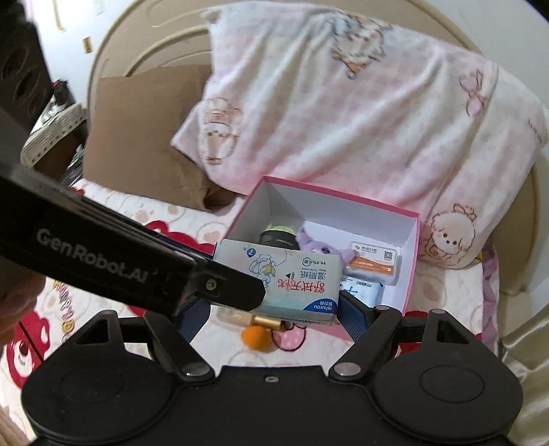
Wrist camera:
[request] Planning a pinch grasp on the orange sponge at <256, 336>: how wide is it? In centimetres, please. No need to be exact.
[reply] Approximately 4 centimetres.
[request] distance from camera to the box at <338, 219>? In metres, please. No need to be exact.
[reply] Approximately 0.43 metres.
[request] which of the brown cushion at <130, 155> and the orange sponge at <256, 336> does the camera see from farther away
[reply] The brown cushion.
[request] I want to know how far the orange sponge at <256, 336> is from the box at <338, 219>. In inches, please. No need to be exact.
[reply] Approximately 9 inches.
